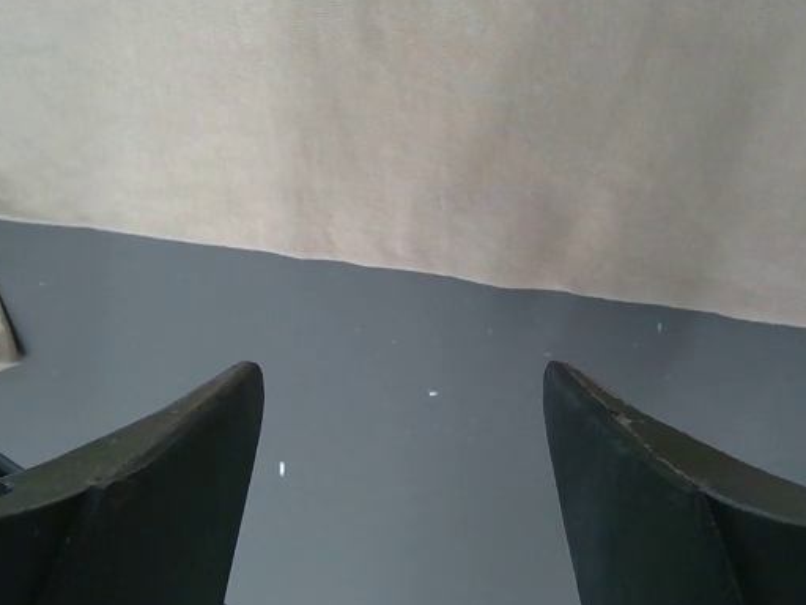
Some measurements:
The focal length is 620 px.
Where does the beige cloth near x=625, y=103 sit, left or right, with respect to the gripper?
(A) left (B) right
Answer: (B) right
How much more forward travel do the fingers need to be level with the beige cloth near x=625, y=103?
(A) 92 mm (B) 35 mm (C) 56 mm
Answer: (C) 56 mm
